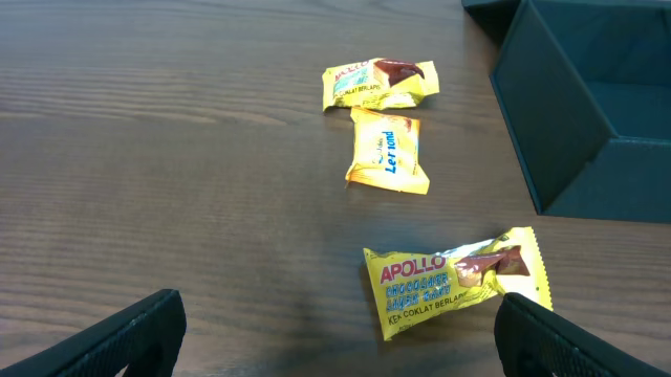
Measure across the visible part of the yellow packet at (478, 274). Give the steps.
Physical size ≈ 9.6 cm
Edge pixels: (375, 294), (542, 263)
Apparent size = √((542 - 375)² + (294 - 263)²) = 170 px
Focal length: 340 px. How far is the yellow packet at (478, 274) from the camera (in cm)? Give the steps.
Depth = focal length · physical size / apparent size = 340 · 9.6 / 170 = 19.2 cm
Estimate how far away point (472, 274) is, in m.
0.184
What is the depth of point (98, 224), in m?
0.240
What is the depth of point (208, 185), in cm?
26.2
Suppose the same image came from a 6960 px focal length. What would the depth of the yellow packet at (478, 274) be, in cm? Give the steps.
Depth = focal length · physical size / apparent size = 6960 · 9.6 / 170 = 393.0 cm
